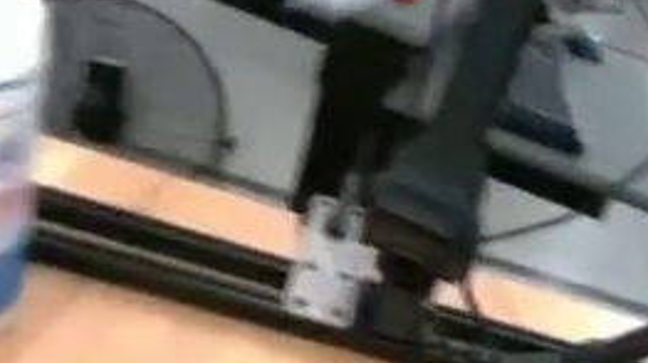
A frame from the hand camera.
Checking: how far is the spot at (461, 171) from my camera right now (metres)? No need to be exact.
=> Approx. 0.58 metres.
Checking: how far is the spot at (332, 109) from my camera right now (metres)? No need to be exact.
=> Approx. 0.97 metres.
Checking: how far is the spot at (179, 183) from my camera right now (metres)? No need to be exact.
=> Approx. 0.76 metres.
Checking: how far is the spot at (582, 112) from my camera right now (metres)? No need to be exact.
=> Approx. 1.05 metres.
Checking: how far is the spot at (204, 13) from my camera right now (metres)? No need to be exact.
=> Approx. 3.51 metres.
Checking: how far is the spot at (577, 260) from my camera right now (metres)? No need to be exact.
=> Approx. 2.58 metres.
